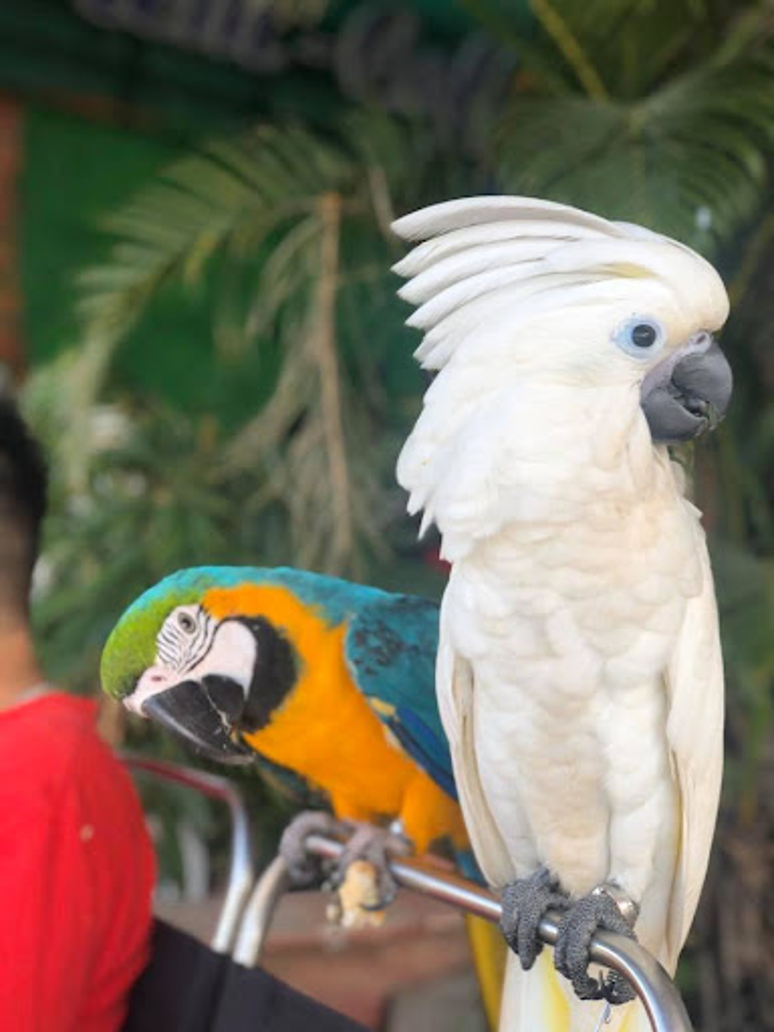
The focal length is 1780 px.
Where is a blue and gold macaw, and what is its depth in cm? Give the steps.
Location: (303, 692)
Opposite edges: (142, 595), (500, 950)
Size in the image = √((500 − 142)² + (950 − 595)²) = 504 px
Real size ≈ 28.0 cm
Depth = focal length × real size / size in the image = 1780 × 28.0 / 504 = 98.9 cm
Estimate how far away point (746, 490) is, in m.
1.469
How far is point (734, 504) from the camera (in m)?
1.458
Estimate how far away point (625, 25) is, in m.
1.367
